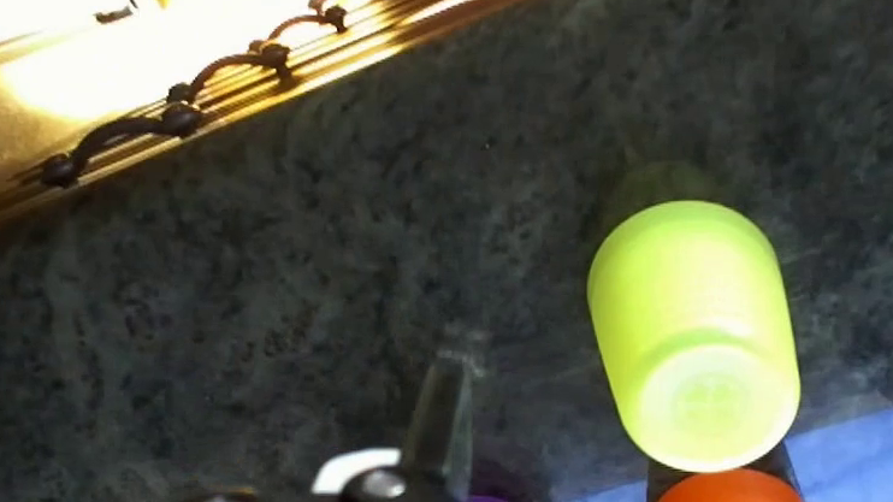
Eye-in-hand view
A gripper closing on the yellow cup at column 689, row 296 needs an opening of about 0.06m.
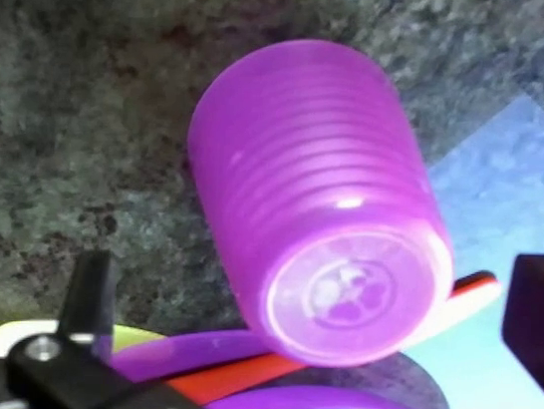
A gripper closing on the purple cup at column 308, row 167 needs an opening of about 0.06m.
